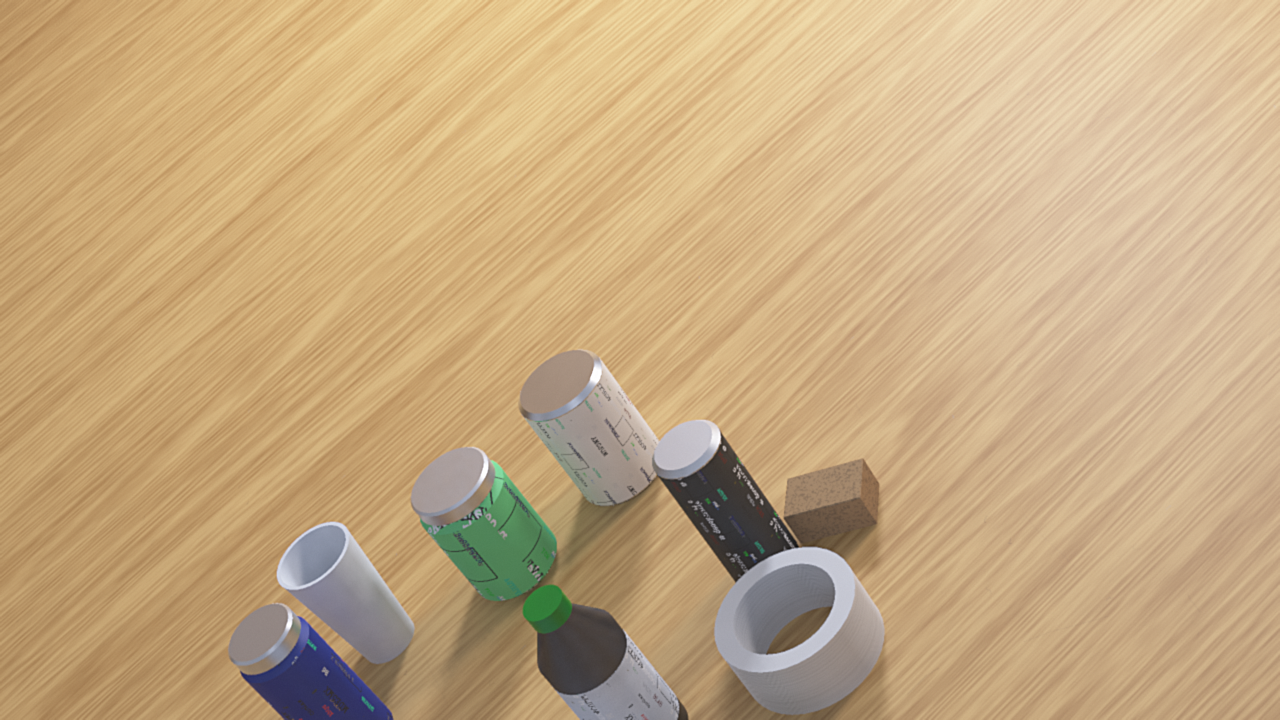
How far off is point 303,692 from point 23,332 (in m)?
1.04

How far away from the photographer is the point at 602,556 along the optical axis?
1.58 metres

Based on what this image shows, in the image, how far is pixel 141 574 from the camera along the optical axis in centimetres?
188.9

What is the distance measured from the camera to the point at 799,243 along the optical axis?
1745mm

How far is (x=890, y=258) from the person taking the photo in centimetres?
166.9

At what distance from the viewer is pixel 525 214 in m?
2.00

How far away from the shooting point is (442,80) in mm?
2299

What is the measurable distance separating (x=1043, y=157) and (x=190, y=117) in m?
1.28

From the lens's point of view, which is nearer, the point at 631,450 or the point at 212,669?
the point at 631,450

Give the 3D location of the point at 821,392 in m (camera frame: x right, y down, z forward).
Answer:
(0.141, 0.025, 1.593)

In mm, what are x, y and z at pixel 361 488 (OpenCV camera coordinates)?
(-245, 113, 1811)

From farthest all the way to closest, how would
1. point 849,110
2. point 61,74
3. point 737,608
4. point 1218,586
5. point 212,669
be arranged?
point 61,74 > point 849,110 > point 212,669 > point 737,608 > point 1218,586

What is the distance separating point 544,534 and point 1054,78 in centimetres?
58.0

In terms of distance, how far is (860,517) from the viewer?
1457mm

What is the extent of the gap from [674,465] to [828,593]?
0.14 metres

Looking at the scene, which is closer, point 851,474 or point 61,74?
point 851,474

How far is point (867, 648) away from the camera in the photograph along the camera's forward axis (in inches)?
53.56
